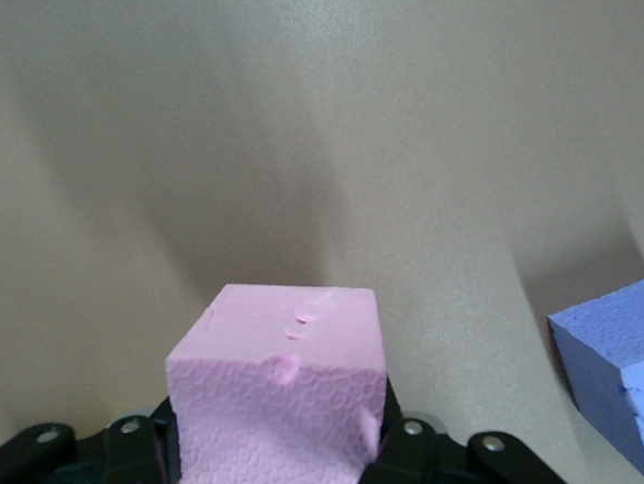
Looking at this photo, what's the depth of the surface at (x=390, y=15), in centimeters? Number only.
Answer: 21.0
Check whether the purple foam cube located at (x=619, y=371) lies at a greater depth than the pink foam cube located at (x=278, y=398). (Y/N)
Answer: Y
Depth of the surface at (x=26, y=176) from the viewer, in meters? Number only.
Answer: 0.230
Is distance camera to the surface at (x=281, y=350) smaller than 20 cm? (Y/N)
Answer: Y
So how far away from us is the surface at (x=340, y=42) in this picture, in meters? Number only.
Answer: 0.213
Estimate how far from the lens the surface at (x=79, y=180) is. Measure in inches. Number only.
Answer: 9.0
